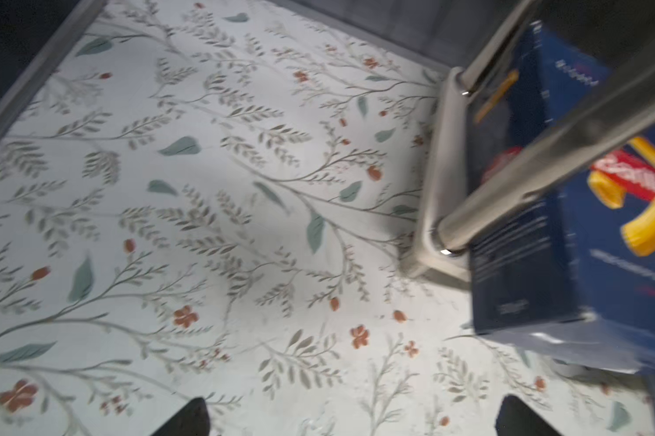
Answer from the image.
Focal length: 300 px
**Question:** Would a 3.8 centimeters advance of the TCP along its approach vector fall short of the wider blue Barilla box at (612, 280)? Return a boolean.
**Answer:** true

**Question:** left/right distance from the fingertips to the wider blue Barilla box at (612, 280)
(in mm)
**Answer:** 122 right

